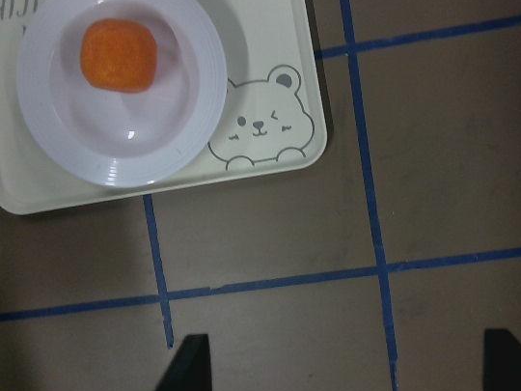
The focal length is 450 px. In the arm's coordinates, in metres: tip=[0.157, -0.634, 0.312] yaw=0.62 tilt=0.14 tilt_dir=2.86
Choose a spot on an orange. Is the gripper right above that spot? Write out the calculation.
Orange: pixel (119, 48)
Where the gripper would land: (349, 232)
Gap right in the image ≈ -0.215 m
Gap up in the image ≈ 0.187 m
Image right, in the arm's axes = (cos(yaw), sin(yaw)) = (cos(0.62), sin(0.62)) = (0.814, 0.581)
Image up, in the arm's axes = (-sin(yaw), cos(yaw)) = (-0.581, 0.814)
Move = gap right × image right + gap up × image up = -0.215 × (0.814, 0.581) + 0.187 × (-0.581, 0.814) = (-0.284, 0.027) m
Goal = tip + move = (0.157, -0.634) + (-0.284, 0.027) = (-0.127, -0.607) m
Length of the move = √((-0.284)² + 0.027²) = 0.285 m
Lined up (within 0.02 m)? 0.285 ≥ 0.02, so no
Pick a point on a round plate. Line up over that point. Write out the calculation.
Round plate: pixel (121, 140)
Where the gripper would land: (349, 232)
Gap right in the image ≈ -0.247 m
Gap up in the image ≈ 0.105 m
Image right, in the arm's axes = (cos(yaw), sin(yaw)) = (cos(0.62), sin(0.62)) = (0.814, 0.581)
Image up, in the arm's axes = (-sin(yaw), cos(yaw)) = (-0.581, 0.814)
Move = gap right × image right + gap up × image up = -0.247 × (0.814, 0.581) + 0.105 × (-0.581, 0.814) = (-0.262, -0.058) m
Goal = tip + move = (0.157, -0.634) + (-0.262, -0.058) = (-0.105, -0.692) m
Length of the move = √((-0.262)² + (-0.058)²) = 0.268 m
Already lined up (within 0.02 m)? 0.268 ≥ 0.02, so no
